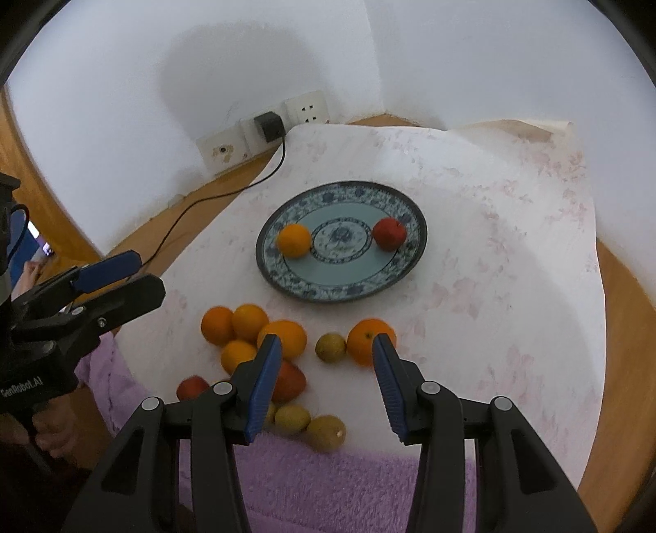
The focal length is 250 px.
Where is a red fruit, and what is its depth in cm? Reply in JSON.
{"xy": [388, 234], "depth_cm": 22.3}
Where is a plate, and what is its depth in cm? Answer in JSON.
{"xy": [340, 287], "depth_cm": 22.4}
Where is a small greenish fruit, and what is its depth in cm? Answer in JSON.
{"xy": [330, 347], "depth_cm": 17.6}
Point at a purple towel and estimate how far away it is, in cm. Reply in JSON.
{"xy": [328, 484], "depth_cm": 12.6}
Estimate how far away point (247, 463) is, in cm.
14.1
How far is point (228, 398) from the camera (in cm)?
7.0
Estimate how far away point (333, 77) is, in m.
0.405
